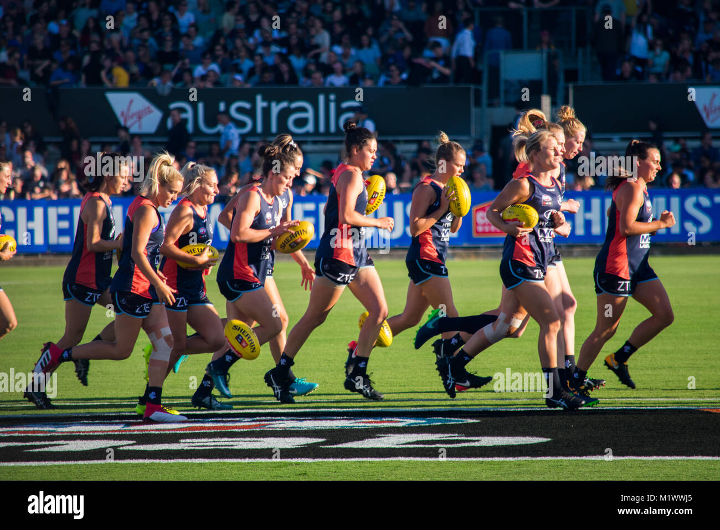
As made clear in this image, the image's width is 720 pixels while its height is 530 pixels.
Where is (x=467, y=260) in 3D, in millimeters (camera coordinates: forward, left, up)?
(40781, -2510, 110)

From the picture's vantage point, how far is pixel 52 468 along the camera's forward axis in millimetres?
10078

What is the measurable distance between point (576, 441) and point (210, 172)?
424cm

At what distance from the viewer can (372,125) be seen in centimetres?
4500

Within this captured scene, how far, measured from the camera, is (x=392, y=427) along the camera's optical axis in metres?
12.2

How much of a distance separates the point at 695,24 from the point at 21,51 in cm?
1912

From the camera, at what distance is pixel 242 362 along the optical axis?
19.2 m

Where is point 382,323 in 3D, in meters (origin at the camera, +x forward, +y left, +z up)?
(14.95, -0.19, -0.50)

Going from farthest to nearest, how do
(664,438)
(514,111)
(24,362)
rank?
(514,111) > (24,362) > (664,438)

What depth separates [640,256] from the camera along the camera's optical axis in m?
14.7

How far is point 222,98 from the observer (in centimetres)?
4522

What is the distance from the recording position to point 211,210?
134ft

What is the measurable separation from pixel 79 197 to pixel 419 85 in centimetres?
972

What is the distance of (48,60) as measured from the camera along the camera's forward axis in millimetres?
48094

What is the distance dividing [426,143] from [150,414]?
3305 centimetres

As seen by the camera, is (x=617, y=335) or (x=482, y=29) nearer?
(x=617, y=335)

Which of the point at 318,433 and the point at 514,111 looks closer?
the point at 318,433

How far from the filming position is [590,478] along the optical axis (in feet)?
30.6

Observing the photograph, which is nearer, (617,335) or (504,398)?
(504,398)

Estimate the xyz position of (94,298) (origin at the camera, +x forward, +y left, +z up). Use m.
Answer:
(15.14, 2.31, -0.29)

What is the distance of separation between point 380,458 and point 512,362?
23.5 ft

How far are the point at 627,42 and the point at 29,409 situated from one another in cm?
3549

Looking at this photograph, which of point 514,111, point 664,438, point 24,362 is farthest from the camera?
point 514,111
